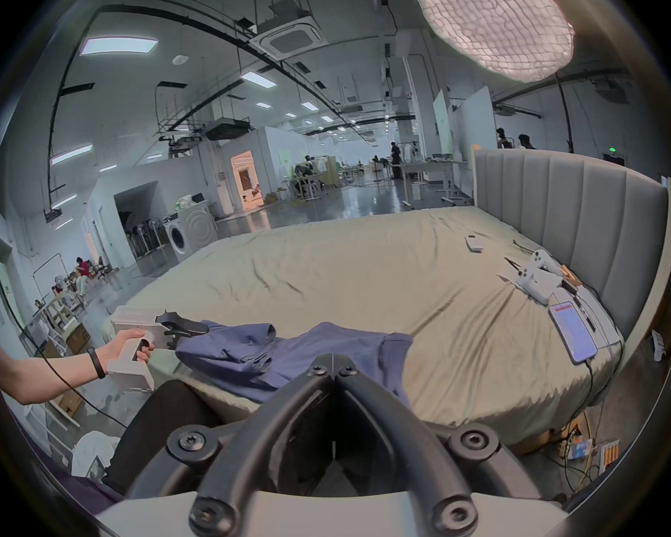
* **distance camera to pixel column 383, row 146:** 263.0 inches
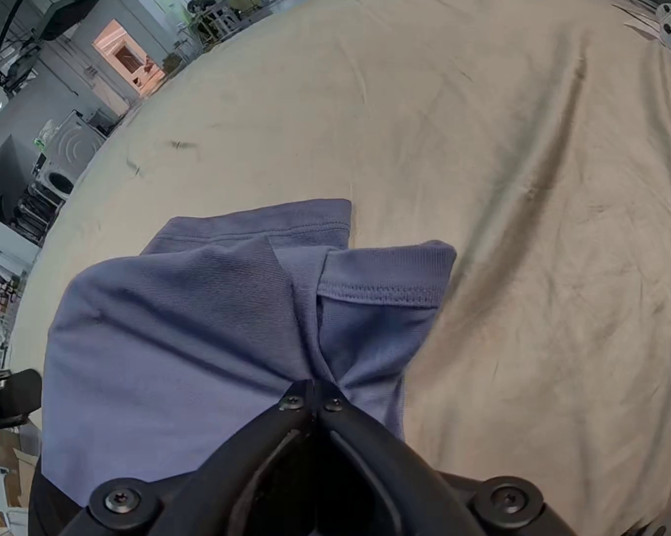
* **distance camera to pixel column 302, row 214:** 6.1 inches
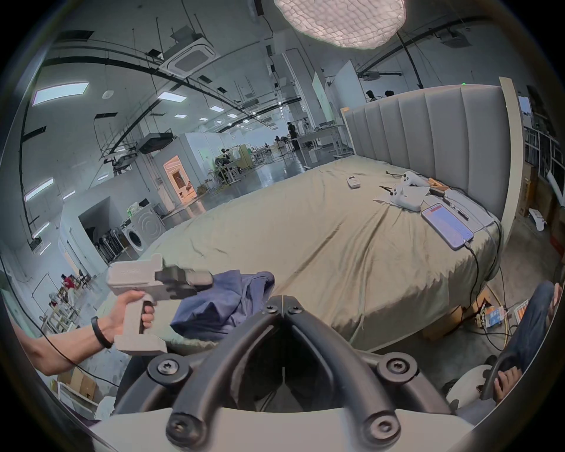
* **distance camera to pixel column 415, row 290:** 8.8 inches
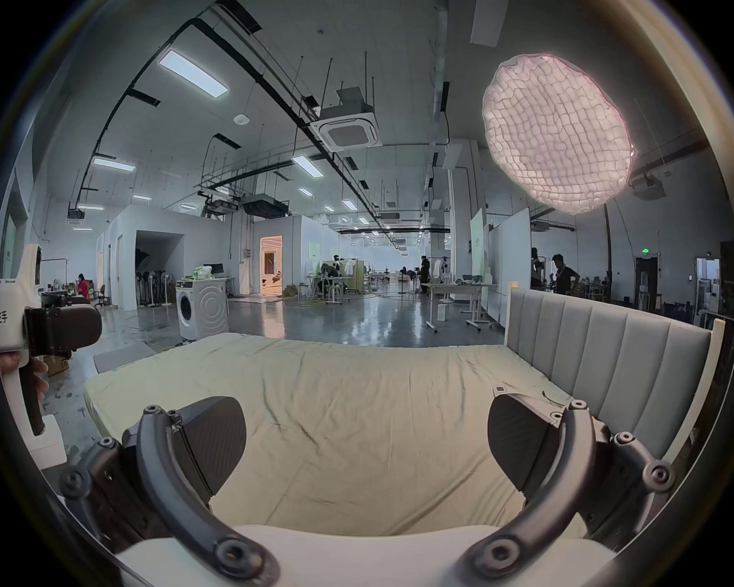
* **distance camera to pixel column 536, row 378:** 26.8 inches
